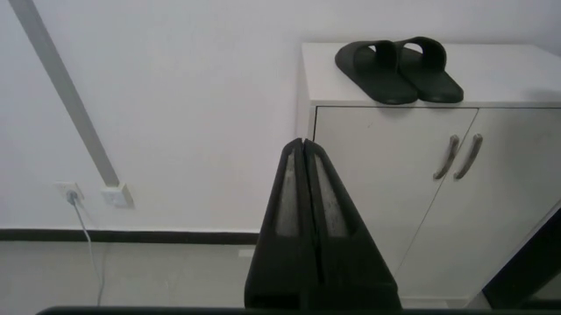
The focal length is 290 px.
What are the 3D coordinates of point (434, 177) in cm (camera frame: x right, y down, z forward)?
(24.0, 2.7, 44.1)

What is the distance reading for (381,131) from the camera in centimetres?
38.4

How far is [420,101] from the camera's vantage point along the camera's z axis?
358mm

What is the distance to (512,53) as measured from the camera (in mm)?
505

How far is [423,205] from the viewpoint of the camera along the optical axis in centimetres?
48.3

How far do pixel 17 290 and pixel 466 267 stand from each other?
1215 millimetres

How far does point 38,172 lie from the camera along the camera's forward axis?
2.541 ft

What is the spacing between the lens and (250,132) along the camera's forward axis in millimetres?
689

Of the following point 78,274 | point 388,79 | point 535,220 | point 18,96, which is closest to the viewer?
point 388,79

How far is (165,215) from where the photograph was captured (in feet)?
2.88

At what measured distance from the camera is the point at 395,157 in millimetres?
413

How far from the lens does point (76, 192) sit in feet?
2.69

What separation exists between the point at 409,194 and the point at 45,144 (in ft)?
2.76

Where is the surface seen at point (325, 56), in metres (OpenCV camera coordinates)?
(0.075, -0.166, 0.461)

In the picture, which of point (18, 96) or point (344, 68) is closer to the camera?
point (344, 68)

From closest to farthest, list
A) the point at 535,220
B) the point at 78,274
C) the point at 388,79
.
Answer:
the point at 388,79, the point at 535,220, the point at 78,274

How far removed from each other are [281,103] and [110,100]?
38.2 centimetres

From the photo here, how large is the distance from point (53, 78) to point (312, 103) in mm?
568

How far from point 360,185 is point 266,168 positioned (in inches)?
13.74

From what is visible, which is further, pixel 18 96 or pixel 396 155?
pixel 18 96

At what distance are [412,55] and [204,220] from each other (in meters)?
0.72

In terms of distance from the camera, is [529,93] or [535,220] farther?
[535,220]

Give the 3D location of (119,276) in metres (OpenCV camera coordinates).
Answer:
(-0.489, 0.362, 0.875)
